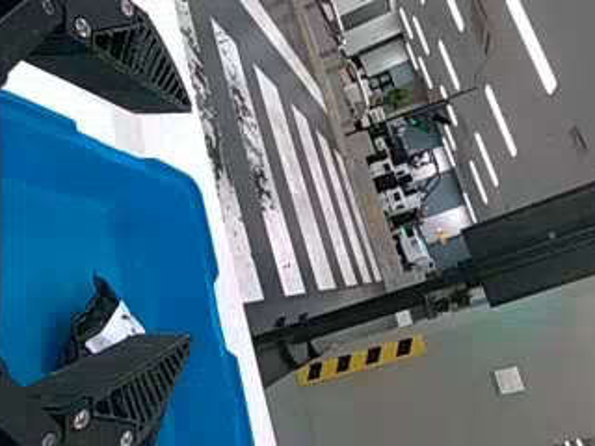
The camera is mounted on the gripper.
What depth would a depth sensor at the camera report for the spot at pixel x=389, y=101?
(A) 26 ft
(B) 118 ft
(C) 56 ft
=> (A) 26 ft
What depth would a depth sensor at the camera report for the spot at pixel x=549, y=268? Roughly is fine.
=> 5 ft.
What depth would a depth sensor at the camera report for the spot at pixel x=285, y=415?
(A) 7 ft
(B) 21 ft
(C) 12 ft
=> (A) 7 ft
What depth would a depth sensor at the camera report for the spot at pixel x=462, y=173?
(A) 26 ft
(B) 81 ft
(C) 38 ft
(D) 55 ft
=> (A) 26 ft
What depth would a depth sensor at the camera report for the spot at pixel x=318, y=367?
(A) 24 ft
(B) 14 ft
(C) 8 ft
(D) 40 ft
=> (C) 8 ft
